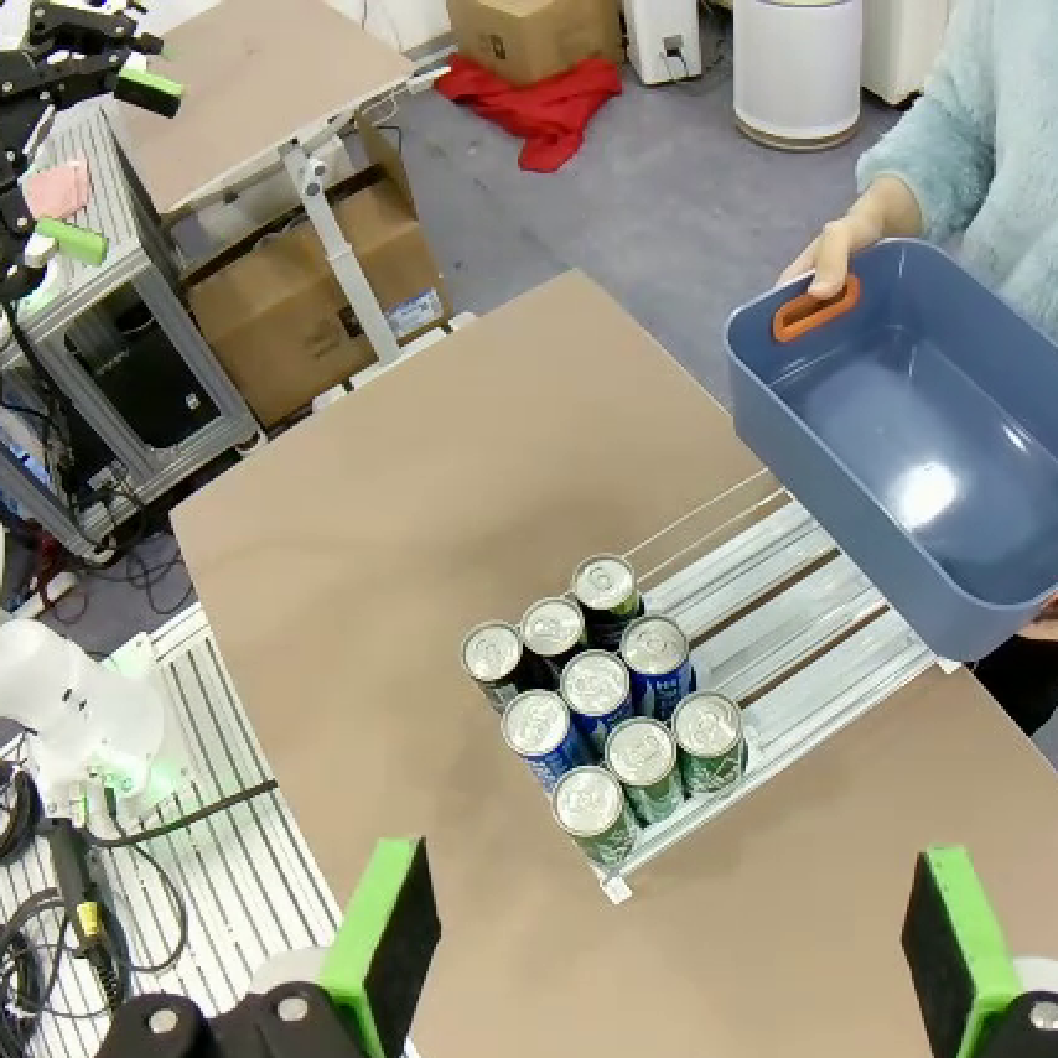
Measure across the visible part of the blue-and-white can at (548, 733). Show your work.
Physical span ≈ 4.8 cm
Edges: (518, 755), (571, 717)
Apparent span = √((571 − 518)² + (755 − 717)²) = 65 px
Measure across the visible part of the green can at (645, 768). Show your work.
Physical span ≈ 4.6 cm
Edges: (623, 782), (678, 749)
Apparent span = √((678 − 623)² + (782 − 749)²) = 64 px
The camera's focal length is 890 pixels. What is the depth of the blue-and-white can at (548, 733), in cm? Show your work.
Distance from the camera = focal length × physical span ÷ apparent span = 890 × 4.8 ÷ 65 = 65.7 cm
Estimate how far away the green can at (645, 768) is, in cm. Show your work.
Distance from the camera = focal length × physical span ÷ apparent span = 890 × 4.6 ÷ 64 = 64.0 cm
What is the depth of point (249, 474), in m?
0.980
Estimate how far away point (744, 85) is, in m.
2.331
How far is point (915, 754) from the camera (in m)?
0.759
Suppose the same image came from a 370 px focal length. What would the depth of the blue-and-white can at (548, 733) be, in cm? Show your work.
Distance from the camera = focal length × physical span ÷ apparent span = 370 × 4.8 ÷ 65 = 27.3 cm
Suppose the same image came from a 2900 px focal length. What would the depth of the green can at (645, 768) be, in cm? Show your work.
Distance from the camera = focal length × physical span ÷ apparent span = 2900 × 4.6 ÷ 64 = 208.4 cm
